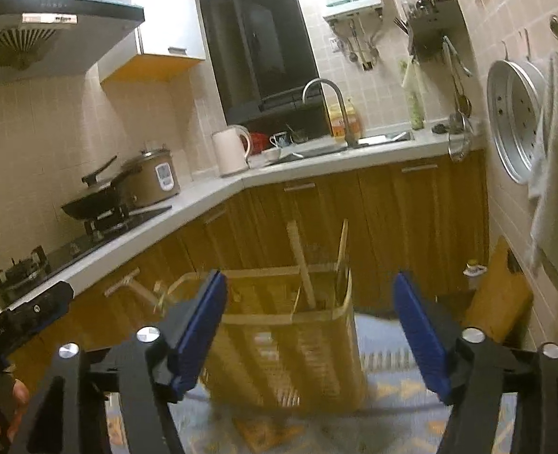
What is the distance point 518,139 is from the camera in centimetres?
50.0

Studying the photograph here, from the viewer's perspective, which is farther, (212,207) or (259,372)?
(212,207)

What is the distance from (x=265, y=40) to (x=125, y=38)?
91.9 cm

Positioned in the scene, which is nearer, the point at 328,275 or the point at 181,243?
the point at 328,275

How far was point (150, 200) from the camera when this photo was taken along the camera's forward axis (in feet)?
4.218

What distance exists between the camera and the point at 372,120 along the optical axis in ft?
5.025

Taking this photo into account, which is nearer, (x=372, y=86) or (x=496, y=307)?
(x=496, y=307)

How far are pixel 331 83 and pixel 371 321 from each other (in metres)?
1.284

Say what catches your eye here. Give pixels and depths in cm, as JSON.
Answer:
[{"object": "steamer tray", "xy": [513, 121], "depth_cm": 49.8}, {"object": "white countertop", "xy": [323, 165], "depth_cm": 114.8}, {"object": "cutting board", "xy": [496, 300], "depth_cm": 72.0}, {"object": "sink tap", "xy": [346, 118], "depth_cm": 142.4}, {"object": "kettle", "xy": [229, 150], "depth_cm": 142.2}]

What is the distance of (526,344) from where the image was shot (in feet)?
1.837

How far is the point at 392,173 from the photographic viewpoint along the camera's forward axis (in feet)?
3.474

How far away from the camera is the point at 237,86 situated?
181.1 centimetres

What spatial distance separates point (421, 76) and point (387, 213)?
0.582 metres

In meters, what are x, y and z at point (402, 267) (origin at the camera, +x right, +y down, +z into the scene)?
(0.533, 0.182, 1.205)

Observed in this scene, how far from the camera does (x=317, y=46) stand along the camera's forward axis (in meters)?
1.470

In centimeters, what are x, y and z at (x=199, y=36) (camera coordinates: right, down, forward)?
(-49.6, -108.2, 141.4)

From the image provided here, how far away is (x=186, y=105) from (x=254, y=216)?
877 mm

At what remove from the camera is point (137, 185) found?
126.8 cm
